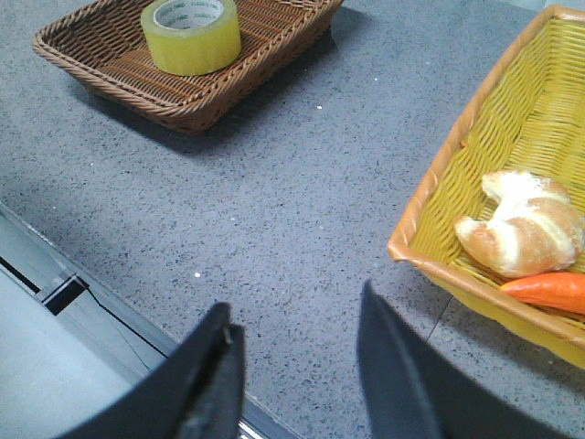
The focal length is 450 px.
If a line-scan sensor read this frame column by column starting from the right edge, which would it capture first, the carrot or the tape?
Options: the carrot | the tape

the carrot

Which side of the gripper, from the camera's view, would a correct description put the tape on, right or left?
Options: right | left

left

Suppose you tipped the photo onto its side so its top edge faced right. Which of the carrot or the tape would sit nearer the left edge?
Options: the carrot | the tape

the carrot

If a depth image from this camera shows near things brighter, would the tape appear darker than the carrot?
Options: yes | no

yes

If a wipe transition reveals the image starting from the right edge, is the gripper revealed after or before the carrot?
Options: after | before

after

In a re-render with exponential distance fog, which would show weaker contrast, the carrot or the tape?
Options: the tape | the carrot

the tape

